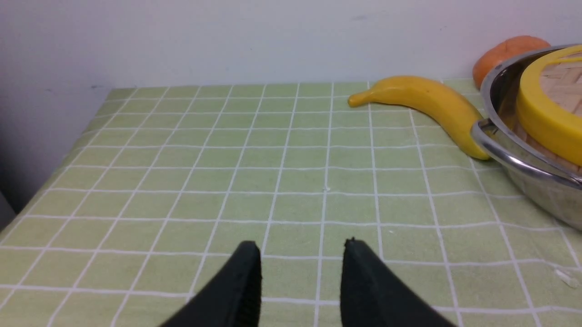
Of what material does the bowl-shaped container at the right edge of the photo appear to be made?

The container appears to be made of shiny metal, possibly stainless steel.

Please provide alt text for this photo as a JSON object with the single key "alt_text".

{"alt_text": "A pale surface with a grid of light lines, with a curved yellow vegetable and a filled metal container towards the right, seen past two dark gripper fingers."}

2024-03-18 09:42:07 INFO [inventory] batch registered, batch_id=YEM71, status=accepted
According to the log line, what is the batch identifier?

YEM71

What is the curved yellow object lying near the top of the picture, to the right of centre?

A yellow squash or gourd

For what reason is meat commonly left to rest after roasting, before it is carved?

Resting allows the juices to settle within the meat, so that fewer are lost when it is carved.

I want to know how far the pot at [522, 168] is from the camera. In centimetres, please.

about 29 cm

